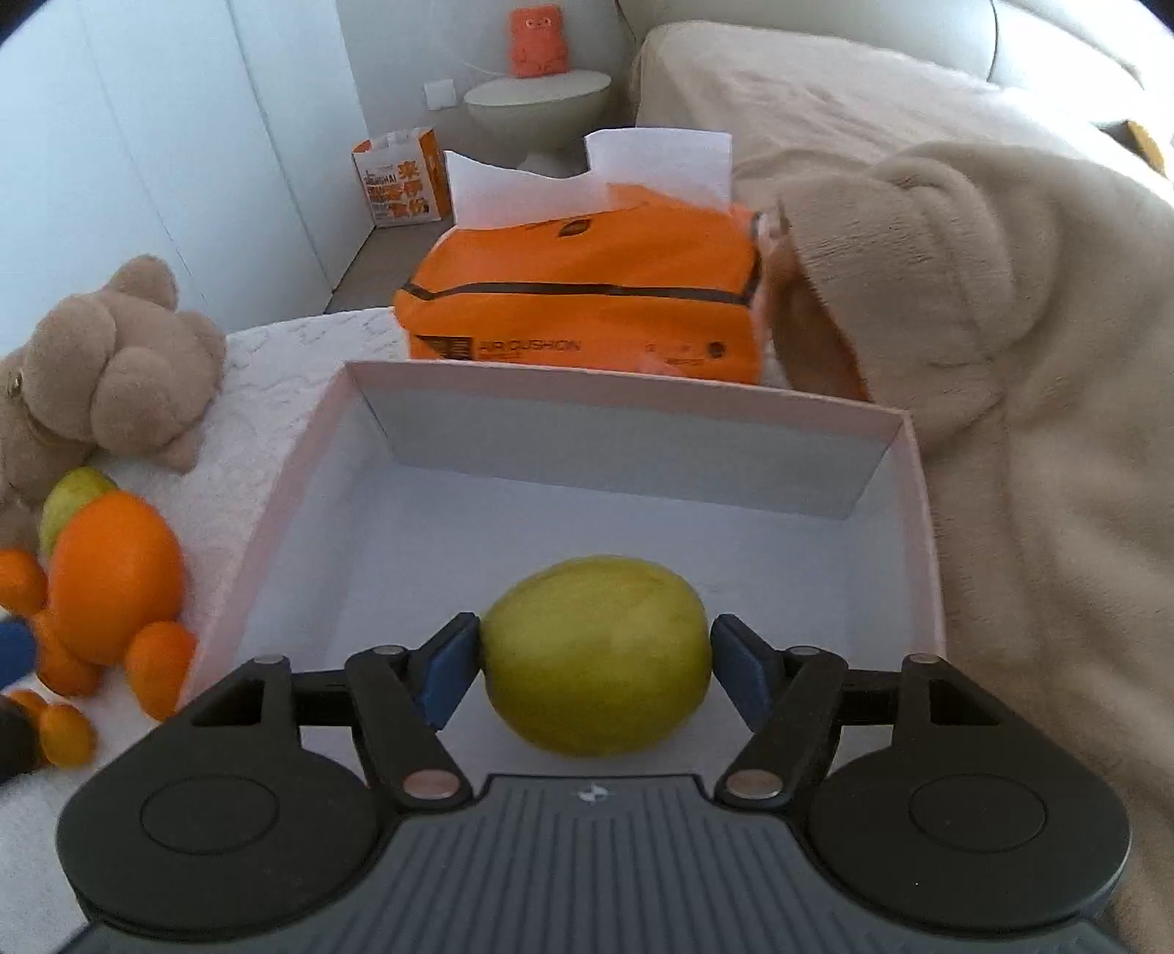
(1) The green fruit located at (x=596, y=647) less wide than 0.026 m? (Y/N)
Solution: N
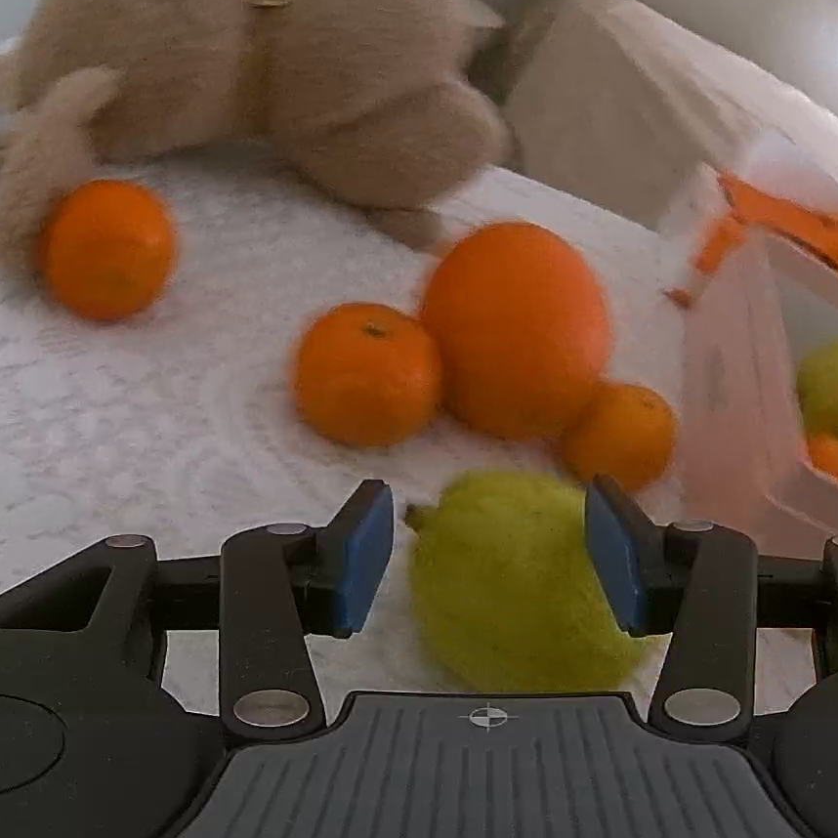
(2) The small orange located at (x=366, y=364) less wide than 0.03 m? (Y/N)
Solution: N
